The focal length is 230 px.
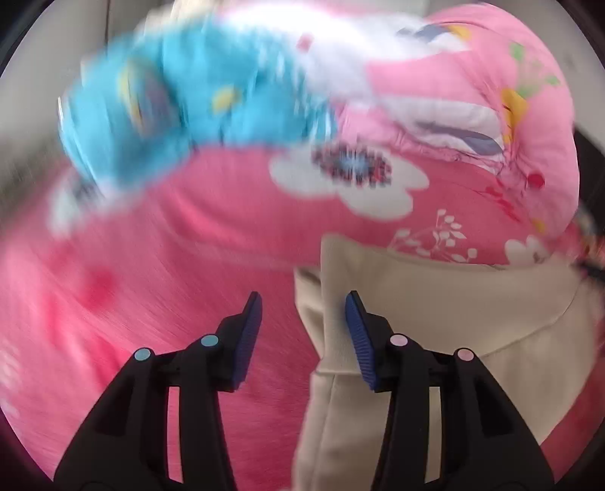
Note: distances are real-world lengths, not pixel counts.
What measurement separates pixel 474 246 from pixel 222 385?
1.068 feet

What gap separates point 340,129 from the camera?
0.395 metres

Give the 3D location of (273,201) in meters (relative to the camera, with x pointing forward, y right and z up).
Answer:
(0.285, -0.037, 0.053)

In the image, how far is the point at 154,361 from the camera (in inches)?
2.55

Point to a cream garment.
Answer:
[435, 321]

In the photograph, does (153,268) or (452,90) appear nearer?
(153,268)

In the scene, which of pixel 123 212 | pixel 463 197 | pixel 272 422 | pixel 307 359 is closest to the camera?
pixel 272 422

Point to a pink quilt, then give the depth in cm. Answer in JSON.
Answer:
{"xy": [473, 113], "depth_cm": 28.4}

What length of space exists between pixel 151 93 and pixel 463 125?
50.2 centimetres

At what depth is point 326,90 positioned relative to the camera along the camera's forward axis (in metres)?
0.328

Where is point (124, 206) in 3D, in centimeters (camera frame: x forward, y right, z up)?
(24.3, -24.1, 5.1)

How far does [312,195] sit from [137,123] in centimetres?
26.6

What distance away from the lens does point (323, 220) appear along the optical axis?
0.882ft

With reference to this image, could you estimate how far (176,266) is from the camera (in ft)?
0.644

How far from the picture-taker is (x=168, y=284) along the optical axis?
181 mm

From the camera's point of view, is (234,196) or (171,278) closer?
(171,278)

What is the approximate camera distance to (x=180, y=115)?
0.288 meters

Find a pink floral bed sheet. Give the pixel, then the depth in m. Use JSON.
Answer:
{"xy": [170, 283], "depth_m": 0.182}

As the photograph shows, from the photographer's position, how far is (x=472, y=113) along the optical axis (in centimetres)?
28.4

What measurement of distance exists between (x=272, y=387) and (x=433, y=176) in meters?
0.415
